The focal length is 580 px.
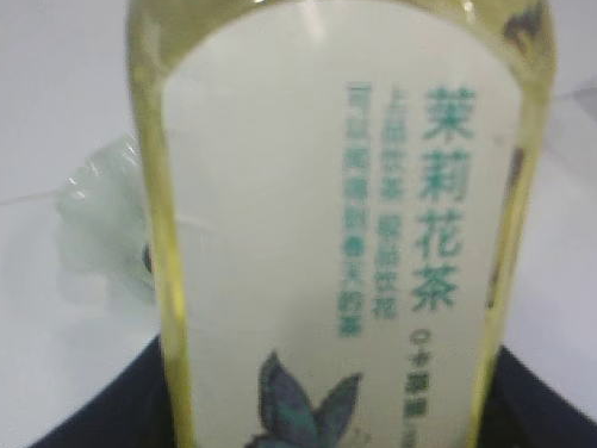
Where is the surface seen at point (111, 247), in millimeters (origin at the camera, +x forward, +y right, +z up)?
(464, -146, -18)

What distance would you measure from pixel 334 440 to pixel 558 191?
486mm

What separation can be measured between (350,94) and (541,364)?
366 millimetres

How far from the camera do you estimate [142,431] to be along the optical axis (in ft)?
0.264

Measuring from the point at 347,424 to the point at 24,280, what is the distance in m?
0.446

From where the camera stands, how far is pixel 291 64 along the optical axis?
0.206 ft

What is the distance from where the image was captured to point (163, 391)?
92 mm

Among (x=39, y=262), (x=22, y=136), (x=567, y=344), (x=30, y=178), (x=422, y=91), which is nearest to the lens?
(x=422, y=91)

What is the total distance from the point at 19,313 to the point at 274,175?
430mm

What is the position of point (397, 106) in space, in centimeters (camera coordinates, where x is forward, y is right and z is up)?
(6.4, 1.1, 1.3)

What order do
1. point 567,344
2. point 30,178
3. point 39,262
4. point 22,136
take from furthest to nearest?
1. point 22,136
2. point 30,178
3. point 39,262
4. point 567,344

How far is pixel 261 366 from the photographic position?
3.01 inches

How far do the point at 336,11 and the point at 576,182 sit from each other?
1.687 ft

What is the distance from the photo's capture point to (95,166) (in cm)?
47.0

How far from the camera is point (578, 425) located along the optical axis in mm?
80

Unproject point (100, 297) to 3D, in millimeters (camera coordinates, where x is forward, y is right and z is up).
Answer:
(447, -148, -55)

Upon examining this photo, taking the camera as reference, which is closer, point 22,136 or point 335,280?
point 335,280

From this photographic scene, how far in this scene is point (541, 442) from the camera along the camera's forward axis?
0.076 metres

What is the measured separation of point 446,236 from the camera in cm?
7.0

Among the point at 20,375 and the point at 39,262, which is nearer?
the point at 20,375

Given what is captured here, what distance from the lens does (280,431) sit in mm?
80

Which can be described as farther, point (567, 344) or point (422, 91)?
point (567, 344)

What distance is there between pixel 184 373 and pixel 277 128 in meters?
0.040
